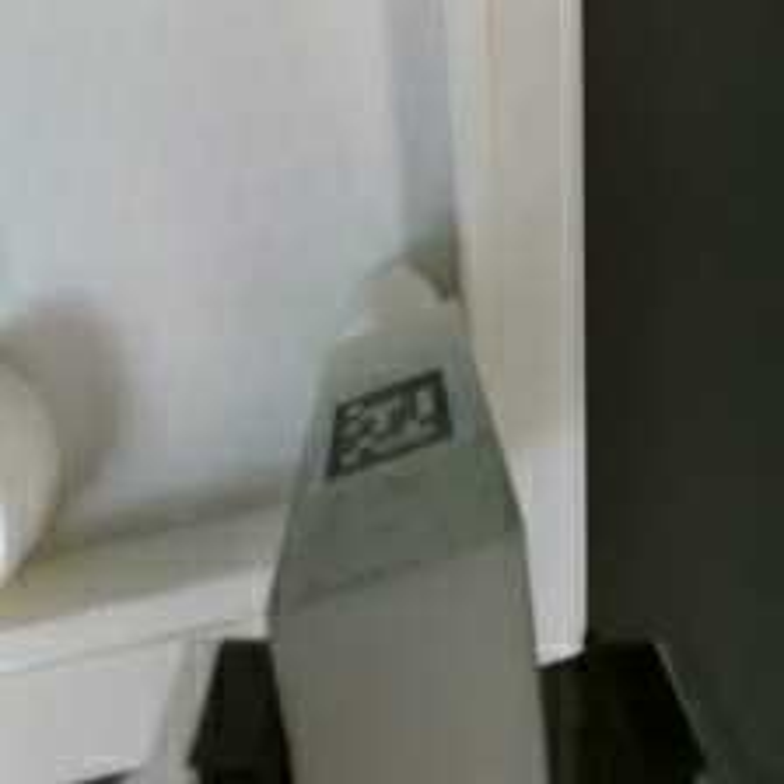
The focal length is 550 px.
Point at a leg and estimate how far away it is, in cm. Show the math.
Position in the image: (404, 526)
Edge pixels: (276, 564), (524, 540)
Size in the image = sqrt((524 - 276)^2 + (564 - 540)^2) = 249 px
Physical size ≈ 3.2 cm
Distance = focal length * physical size / size in the image = 550 * 3.2 / 249 = 7.1 cm
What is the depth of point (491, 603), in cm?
6.3
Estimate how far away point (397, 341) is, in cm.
12.2
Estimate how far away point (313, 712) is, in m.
0.071
